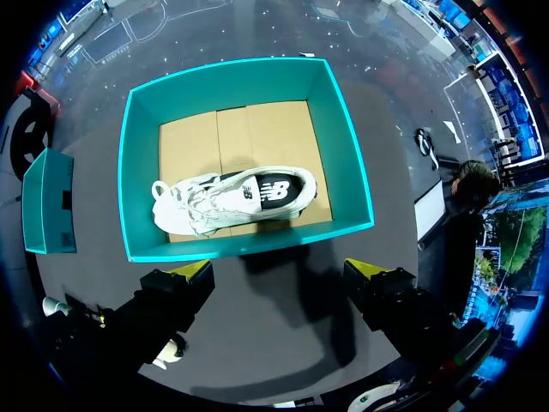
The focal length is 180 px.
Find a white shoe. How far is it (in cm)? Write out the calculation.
Pixel: (232, 196)
Endpoints: (231, 174), (238, 225)
Apparent span = sqrt((238 - 231)^2 + (225 - 174)^2) = 51 px
True span ≈ 7.7 cm
Distance = focal length * true span / apparent span = 180 * 7.7 / 51 = 27.2 cm
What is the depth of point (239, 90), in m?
0.31
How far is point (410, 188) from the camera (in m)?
0.42
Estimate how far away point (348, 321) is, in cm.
35.6
